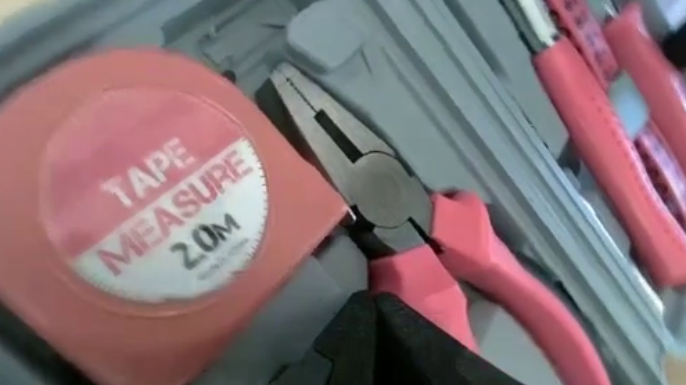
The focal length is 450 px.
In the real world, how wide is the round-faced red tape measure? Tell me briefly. Close to 6.0 cm.
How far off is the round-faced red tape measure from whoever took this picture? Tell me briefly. Depth: 8.3 cm.
